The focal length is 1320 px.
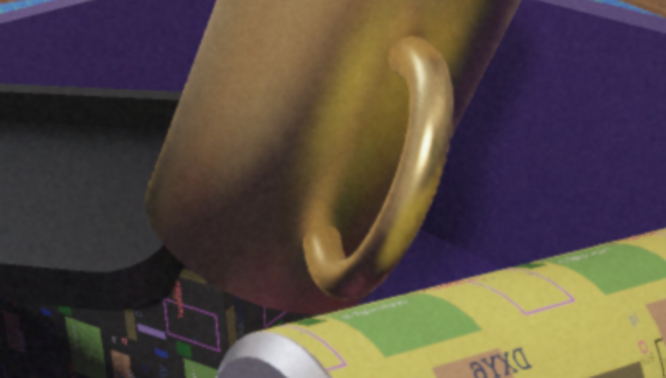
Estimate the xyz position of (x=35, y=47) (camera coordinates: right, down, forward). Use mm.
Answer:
(-117, -56, 515)

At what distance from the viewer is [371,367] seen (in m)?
0.25

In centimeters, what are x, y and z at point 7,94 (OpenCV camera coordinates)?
(-11.4, -3.3, 45.6)

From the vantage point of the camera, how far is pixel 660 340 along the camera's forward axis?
0.29 meters

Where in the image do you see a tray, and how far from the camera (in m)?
(14, 198), 0.428 m

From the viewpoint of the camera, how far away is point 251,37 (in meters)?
0.33

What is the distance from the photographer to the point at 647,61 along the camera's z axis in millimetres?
459

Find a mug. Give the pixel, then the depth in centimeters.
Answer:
(330, 85), 32.4 centimeters

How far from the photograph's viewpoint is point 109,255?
1.314 ft

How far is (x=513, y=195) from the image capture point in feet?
1.75

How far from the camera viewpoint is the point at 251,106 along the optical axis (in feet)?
1.09

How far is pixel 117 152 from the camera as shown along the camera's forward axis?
44.1 centimetres
